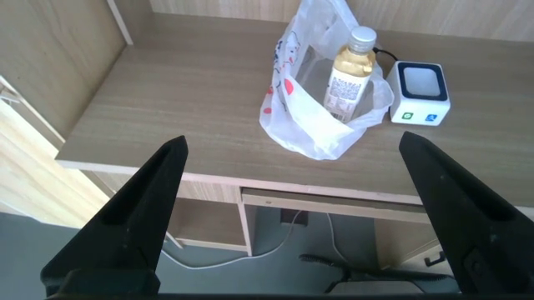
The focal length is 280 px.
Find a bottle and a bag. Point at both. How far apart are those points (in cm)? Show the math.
Bottle: at (355, 58), depth: about 41.5 cm
Bag: at (297, 122), depth: about 45.5 cm
Difference in the image plane: about 12.2 cm
Depth difference = 45.5 - 41.5 = 4.0 cm
Straight-line distance = sqrt(difference in the image plane^2 + depth difference^2) = sqrt(12.2^2 + 4.0^2) = 12.8 cm
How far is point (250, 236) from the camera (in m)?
0.870
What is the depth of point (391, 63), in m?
0.633
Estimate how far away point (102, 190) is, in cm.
66.1
